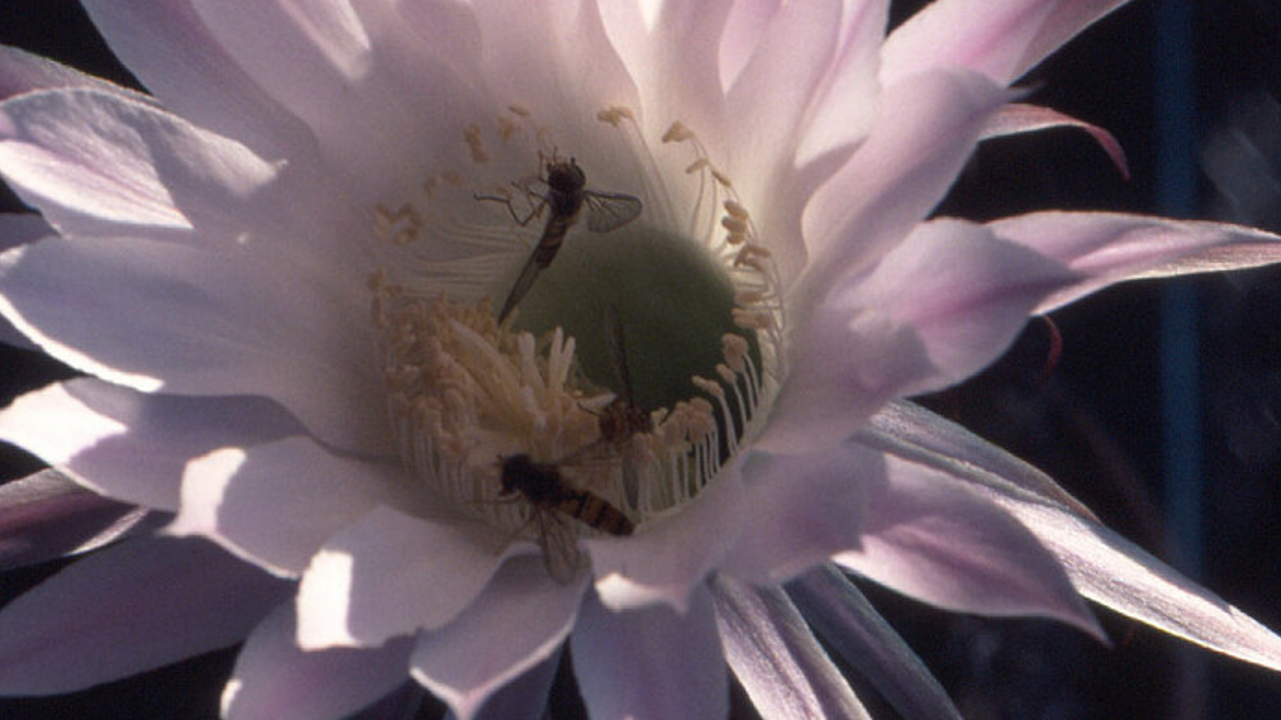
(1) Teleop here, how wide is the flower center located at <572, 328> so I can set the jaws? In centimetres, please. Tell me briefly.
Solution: The flower center located at <572, 328> measures 2.6 centimetres across.
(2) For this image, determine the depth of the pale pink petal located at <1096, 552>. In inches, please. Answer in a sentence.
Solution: From where the picture was taken, the pale pink petal located at <1096, 552> is about 4.8 inches away.
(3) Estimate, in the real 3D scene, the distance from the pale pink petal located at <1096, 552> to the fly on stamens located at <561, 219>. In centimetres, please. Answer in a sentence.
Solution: The straight-line distance between the pale pink petal located at <1096, 552> and the fly on stamens located at <561, 219> is 4.0 centimetres.
